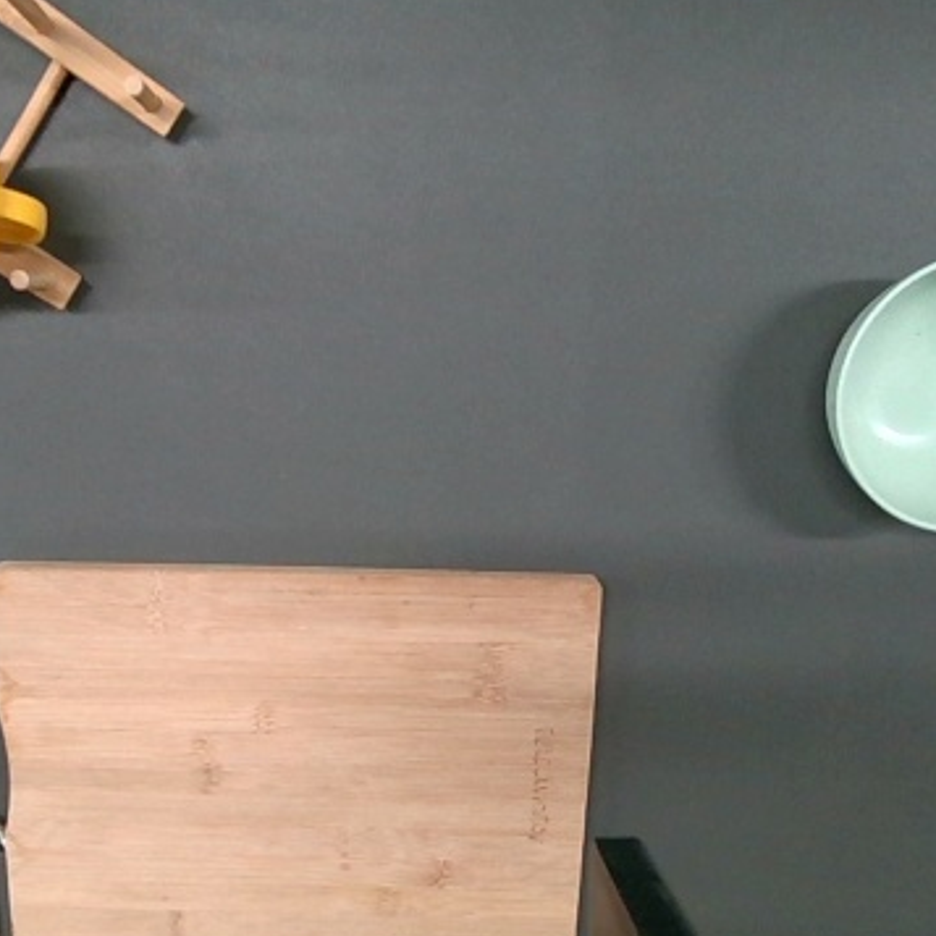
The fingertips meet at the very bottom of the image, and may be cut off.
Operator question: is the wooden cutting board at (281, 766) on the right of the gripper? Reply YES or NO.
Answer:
NO
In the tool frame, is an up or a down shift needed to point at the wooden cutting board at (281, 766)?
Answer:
down
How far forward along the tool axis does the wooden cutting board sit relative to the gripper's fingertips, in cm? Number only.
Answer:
39.5
